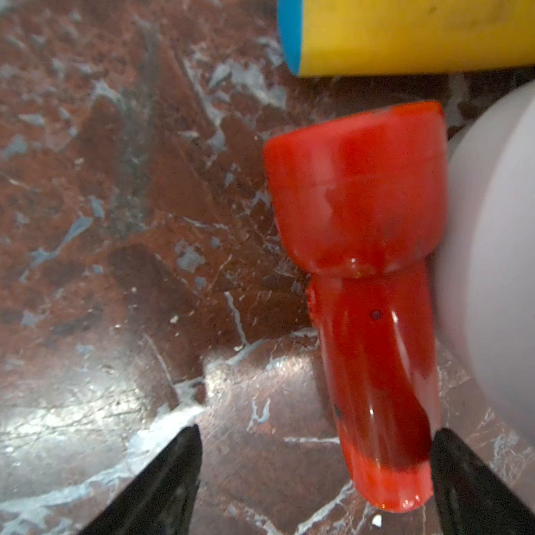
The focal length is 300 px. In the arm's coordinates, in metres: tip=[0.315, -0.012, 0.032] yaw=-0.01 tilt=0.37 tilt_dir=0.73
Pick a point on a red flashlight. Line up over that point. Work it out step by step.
Red flashlight: pixel (372, 327)
Where the gripper would land: (296, 391)
Error right in the image ≈ 0.011 m
Error up in the image ≈ 0.040 m
Image right, in the arm's axes = (cos(yaw), sin(yaw)) = (cos(-0.01), sin(-0.01)) = (1.000, -0.010)
Image up, in the arm's axes = (-sin(yaw), cos(yaw)) = (0.010, 1.000)
Move = error right × image right + error up × image up = 0.011 × (1.000, -0.010) + 0.040 × (0.010, 1.000) = (0.011, 0.040) m
Goal = tip + move = (0.315, -0.012) + (0.011, 0.040) = (0.326, 0.028) m
Distance to move = √(0.011² + 0.040²) = 0.041 m
Lined up to begin with (within 0.02 m)? 0.041 ≥ 0.02, so no
